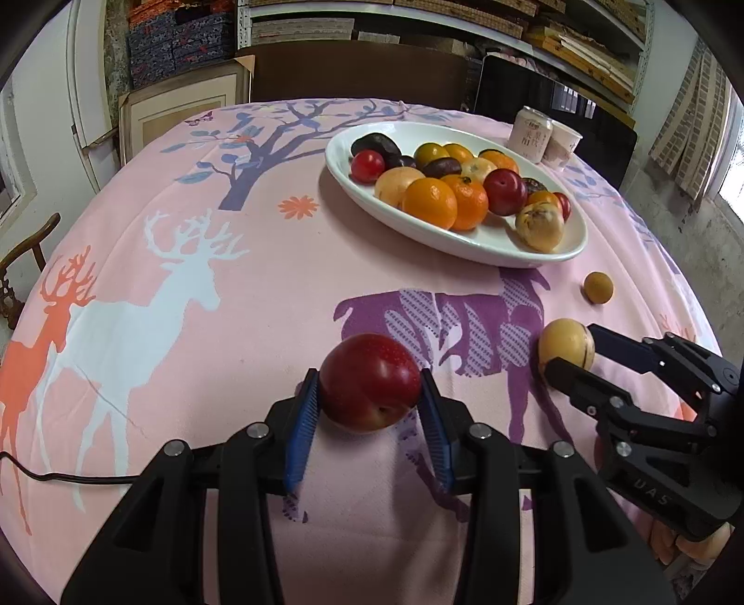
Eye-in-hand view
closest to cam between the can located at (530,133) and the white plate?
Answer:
the white plate
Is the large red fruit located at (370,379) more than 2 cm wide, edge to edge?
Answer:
yes
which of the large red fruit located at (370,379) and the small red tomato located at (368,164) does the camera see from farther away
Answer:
the small red tomato
